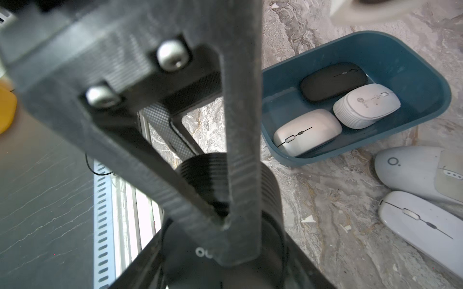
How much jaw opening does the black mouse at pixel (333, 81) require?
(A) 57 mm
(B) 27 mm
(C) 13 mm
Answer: (A) 57 mm
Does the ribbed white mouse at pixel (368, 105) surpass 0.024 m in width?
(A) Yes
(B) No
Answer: (A) Yes
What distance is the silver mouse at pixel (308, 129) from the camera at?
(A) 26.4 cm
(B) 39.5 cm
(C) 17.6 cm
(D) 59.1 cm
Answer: (A) 26.4 cm
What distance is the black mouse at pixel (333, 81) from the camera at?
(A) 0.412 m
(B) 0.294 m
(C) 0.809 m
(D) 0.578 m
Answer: (B) 0.294 m
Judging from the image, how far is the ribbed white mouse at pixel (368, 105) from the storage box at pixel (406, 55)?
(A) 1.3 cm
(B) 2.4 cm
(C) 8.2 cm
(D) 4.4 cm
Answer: (C) 8.2 cm
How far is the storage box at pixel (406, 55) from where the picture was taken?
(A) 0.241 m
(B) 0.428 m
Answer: (A) 0.241 m
